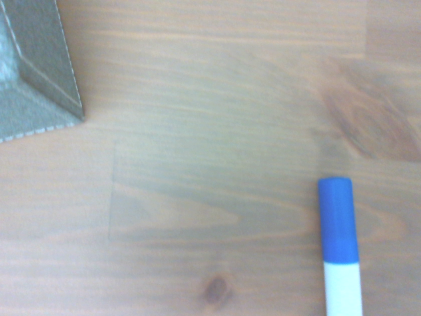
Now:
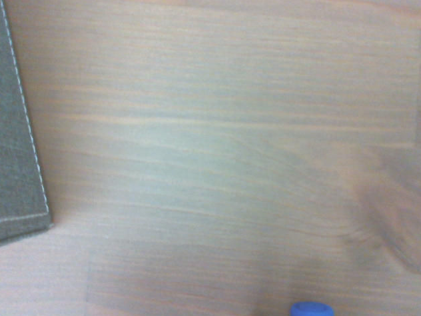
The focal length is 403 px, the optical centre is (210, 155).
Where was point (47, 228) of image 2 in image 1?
[81, 120]
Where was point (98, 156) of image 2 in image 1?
[117, 65]
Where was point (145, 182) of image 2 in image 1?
[156, 86]
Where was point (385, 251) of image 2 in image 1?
[342, 139]
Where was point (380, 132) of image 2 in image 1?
[339, 46]
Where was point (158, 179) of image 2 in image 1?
[166, 84]
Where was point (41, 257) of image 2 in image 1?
[75, 146]
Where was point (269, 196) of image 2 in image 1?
[254, 97]
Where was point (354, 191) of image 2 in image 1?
[319, 93]
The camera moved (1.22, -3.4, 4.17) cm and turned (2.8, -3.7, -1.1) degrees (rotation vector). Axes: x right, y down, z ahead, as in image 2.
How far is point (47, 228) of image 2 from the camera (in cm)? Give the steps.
Match in image 1: (81, 120)
Lens distortion: small
Without the rotation = (81, 120) rotated by (-2.8, 3.7, 1.1) degrees = (110, 138)
Disparity in y = 138 − 228 = -90 px
Pixels from centre = 138 − 155 = -17 px
Depth = (focal length × move down − pixels from centre × move ahead) / disparity = (403 × (-3.4) − (-17) × 4.17) / (-90) = (-1370.2 − (-70.89)) / (-90) = -1299.31 / (-90) = 14.4 cm
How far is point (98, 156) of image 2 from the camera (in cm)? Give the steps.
Match in image 1: (117, 65)
Lens distortion: small
Without the rotation = (117, 65) rotated by (-2.8, 3.7, 1.1) degrees = (146, 85)
Disparity in y = 85 − 156 = -71 px
Pixels from centre = 85 − 155 = -70 px
Depth = (focal length × move down − pixels from centre × move ahead) / disparity = (403 × (-3.4) − (-70) × 4.17) / (-71) = (-1370.2 − (-291.9)) / (-71) = -1078.3 / (-71) = 15.2 cm
